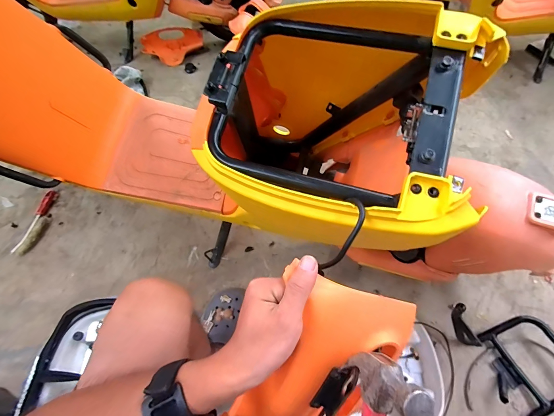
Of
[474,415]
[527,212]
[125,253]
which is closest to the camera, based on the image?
[527,212]

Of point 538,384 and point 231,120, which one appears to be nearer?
point 231,120

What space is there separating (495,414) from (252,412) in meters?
0.611

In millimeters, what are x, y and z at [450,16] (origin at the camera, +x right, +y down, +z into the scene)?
(191, -212, 312)

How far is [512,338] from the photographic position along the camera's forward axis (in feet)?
2.250

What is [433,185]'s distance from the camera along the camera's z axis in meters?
0.272

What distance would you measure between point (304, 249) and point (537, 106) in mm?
1103

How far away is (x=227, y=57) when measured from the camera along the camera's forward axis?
0.347 m

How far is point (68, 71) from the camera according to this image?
684mm

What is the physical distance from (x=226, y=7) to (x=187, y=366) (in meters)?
1.327

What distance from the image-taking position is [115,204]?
2.992 ft

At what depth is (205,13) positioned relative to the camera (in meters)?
1.185

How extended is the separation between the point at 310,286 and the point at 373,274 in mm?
601

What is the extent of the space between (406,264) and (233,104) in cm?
46.6

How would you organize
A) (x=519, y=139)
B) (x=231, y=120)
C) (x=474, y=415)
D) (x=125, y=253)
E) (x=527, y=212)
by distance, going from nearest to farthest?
(x=231, y=120) → (x=527, y=212) → (x=474, y=415) → (x=125, y=253) → (x=519, y=139)

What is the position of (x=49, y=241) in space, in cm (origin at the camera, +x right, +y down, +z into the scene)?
(-66.4, 9.7, 82.3)

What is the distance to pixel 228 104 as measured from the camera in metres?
0.352

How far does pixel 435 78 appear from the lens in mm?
300

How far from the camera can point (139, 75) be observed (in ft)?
3.912

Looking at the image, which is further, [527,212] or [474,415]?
[474,415]

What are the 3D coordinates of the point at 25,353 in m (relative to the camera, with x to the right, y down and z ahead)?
(-0.613, 0.355, 0.687)

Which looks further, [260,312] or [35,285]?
[35,285]

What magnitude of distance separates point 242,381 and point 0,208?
102.0cm
